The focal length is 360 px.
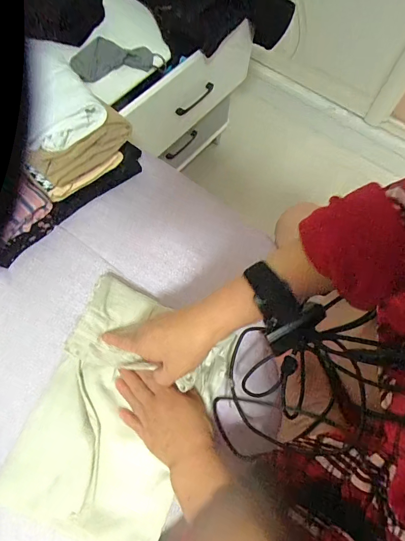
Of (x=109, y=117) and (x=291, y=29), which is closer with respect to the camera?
(x=109, y=117)

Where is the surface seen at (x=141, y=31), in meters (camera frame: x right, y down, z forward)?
(-0.132, -0.518, 0.776)

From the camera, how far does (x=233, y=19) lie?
2.689ft

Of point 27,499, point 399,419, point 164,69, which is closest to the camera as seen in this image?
point 399,419

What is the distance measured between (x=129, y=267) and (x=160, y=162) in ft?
0.730

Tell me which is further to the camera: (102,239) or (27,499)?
(102,239)

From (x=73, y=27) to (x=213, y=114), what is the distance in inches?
18.15

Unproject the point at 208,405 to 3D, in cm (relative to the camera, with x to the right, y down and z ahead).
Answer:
(0.8, 17.6, 46.4)

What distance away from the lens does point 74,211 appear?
60.1 centimetres

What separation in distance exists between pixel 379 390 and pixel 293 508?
0.569 feet

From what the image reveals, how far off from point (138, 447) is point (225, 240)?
12.86 inches

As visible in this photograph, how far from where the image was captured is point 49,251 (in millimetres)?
568

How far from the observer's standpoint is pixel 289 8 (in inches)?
30.71

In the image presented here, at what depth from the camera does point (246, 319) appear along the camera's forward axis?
0.353m

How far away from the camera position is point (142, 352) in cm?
38.6

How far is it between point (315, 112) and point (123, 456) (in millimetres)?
1199

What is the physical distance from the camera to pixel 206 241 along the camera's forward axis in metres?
0.588

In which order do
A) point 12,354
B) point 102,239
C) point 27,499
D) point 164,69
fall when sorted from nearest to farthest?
point 27,499 → point 12,354 → point 102,239 → point 164,69

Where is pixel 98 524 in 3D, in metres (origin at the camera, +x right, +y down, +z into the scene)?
(-0.120, 0.294, 0.413)

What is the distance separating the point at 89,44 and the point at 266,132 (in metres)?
0.704

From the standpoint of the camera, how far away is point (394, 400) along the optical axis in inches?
14.49

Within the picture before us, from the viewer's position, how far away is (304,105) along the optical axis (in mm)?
1226

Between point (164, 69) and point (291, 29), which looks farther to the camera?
point (291, 29)
